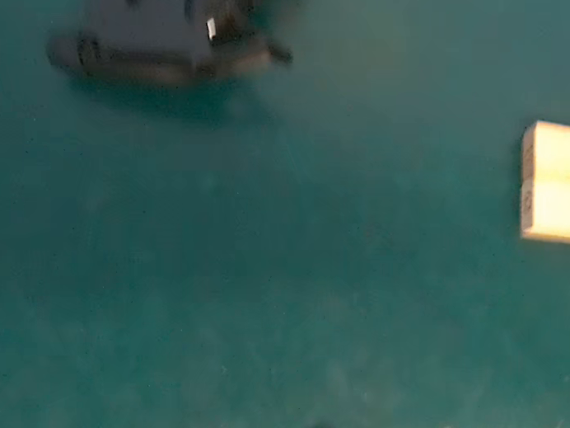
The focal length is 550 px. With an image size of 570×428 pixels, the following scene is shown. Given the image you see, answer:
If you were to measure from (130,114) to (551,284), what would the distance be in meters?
0.206

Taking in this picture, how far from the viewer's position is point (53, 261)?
25.0cm

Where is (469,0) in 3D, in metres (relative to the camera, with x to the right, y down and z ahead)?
(0.097, -0.102, 0.285)

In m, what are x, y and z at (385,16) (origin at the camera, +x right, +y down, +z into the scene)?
(0.052, -0.089, 0.280)

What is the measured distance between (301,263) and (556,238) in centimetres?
12.8

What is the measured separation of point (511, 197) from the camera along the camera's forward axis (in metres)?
0.264

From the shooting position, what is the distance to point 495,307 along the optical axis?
251mm

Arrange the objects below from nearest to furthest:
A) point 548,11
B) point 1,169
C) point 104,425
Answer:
point 104,425 < point 1,169 < point 548,11

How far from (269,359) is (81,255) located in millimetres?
84

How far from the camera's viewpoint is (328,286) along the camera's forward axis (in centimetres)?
25.1

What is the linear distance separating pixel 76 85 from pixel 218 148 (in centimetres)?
5.9

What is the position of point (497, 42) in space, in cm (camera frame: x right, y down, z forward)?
(11.1, -8.3, 28.1)

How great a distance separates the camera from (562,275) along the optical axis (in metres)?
0.256

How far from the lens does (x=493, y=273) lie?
0.837 feet

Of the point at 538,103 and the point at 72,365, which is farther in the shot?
the point at 538,103

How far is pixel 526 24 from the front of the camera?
0.284 meters

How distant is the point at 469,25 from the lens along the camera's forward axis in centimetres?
28.2

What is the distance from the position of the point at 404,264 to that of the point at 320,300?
0.042m

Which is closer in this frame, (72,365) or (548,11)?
(72,365)

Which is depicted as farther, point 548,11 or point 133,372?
point 548,11

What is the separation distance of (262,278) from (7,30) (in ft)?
0.444

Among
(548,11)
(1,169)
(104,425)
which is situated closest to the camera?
(104,425)

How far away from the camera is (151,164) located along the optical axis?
260 millimetres
